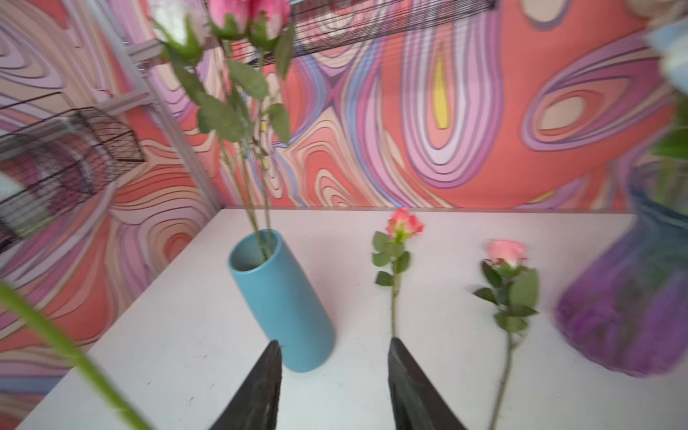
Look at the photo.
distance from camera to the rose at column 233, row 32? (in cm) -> 23.9 cm
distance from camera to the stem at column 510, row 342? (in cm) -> 34.0 cm
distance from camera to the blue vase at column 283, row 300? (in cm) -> 29.3 cm
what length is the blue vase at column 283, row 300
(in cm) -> 21.9 cm
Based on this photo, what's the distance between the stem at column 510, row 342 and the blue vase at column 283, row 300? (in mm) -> 324 mm
